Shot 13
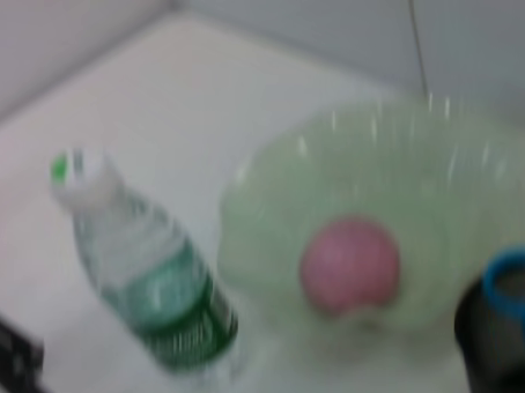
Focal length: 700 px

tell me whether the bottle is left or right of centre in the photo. Left
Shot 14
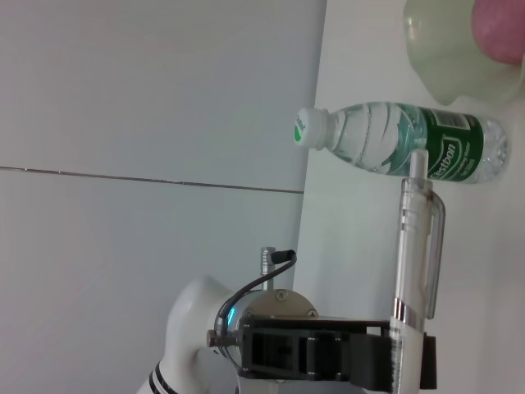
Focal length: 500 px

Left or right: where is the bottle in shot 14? Right
